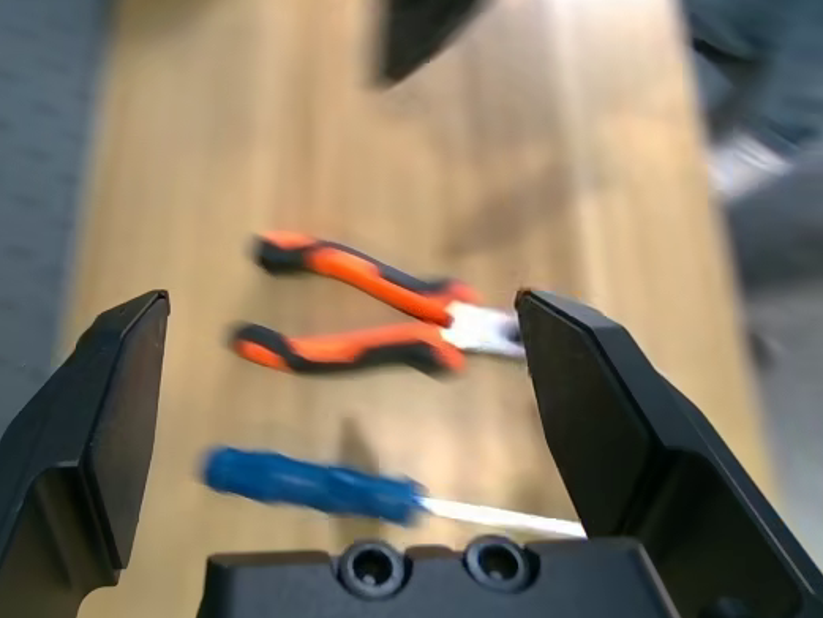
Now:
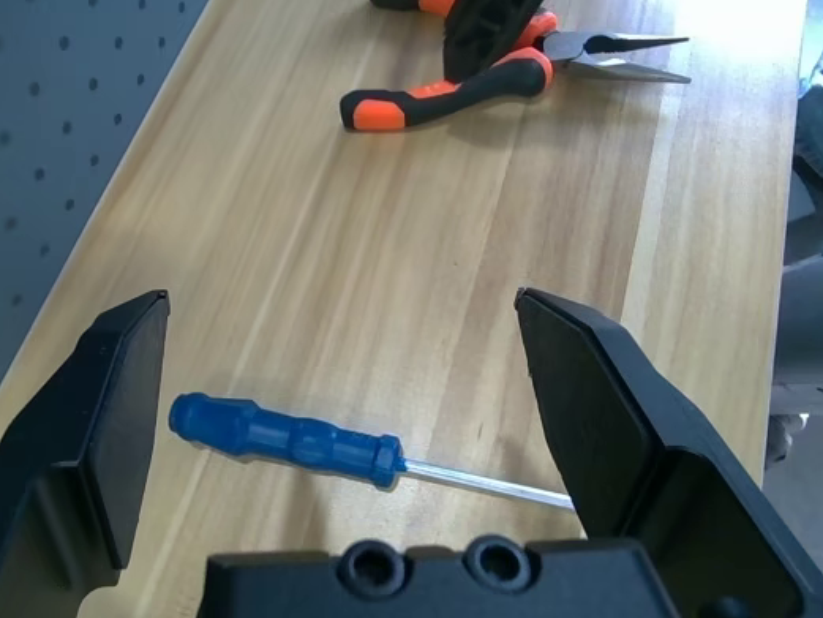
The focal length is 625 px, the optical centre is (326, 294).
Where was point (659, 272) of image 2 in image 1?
[614, 274]
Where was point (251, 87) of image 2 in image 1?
[170, 200]
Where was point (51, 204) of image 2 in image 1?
[13, 394]
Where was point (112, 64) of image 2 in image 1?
[28, 230]
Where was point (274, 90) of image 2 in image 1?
[193, 197]
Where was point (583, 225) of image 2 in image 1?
[530, 248]
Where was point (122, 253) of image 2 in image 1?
hidden
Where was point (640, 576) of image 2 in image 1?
on the gripper
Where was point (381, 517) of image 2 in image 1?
hidden
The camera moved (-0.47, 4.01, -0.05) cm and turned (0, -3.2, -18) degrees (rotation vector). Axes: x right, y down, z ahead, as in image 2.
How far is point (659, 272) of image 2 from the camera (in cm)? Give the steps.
Match in image 1: (614, 274)
Lens distortion: small
With the camera's turn undone = (614, 274) rotated by (0, 3.2, 18) degrees = (649, 371)
Disparity in y = 371 - 272 = 99 px
Pixels from centre = 371 - 294 = 77 px
Depth = (focal length * move down - pixels from centre * move ahead) / disparity = (625 * 4.01 - 77 * (-0.05)) / 99 = (2506.25 - (-3.85)) / 99 = 2510.1 / 99 = 25.4 cm
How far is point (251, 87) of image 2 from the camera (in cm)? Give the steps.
Match in image 1: (170, 200)
Lens distortion: small
With the camera's turn undone = (170, 200) rotated by (0, 3.2, 18) degrees = (242, 163)
Disparity in y = 163 - 87 = 76 px
Pixels from centre = 163 - 294 = -131 px
Depth = (focal length * move down - pixels from centre * move ahead) / disparity = (625 * 4.01 - (-131) * (-0.05)) / 76 = (2506.25 - 6.55) / 76 = 2499.7 / 76 = 32.9 cm
